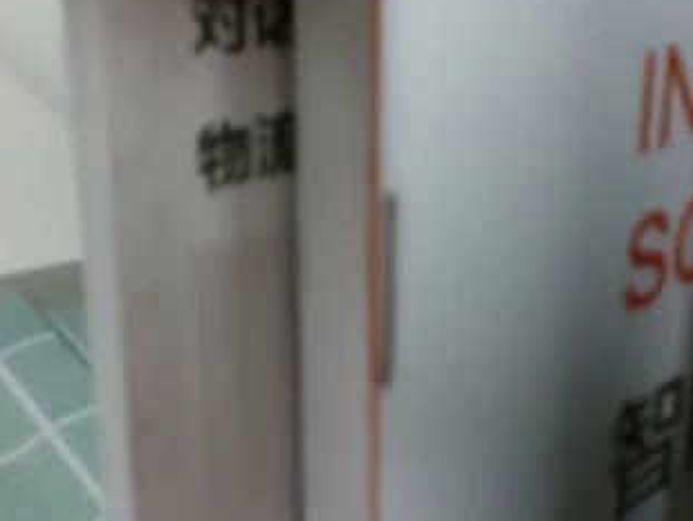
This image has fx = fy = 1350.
Operator: In terms of depth, which comes first from the camera: the glossy white cover near (658,317) or the spot at (23,32)?
Robot: the glossy white cover near (658,317)
Operator: Estimate the distance that separates the glossy white cover near (658,317) and the spot at (14,412). Round it.
Robot: 16 inches
Operator: How far away from the viewer does the spot at (54,189) sit? Round it.
Robot: 26 inches
Operator: I'd like to know the distance between the spot at (54,189) and the spot at (579,403). Round it.
Robot: 23 inches
Operator: For the spot at (613,364) and the spot at (45,277), which is farther from the camera?
Robot: the spot at (45,277)
Operator: From this vantage point, how far off is the spot at (579,403)? Round it.
Robot: 4 inches
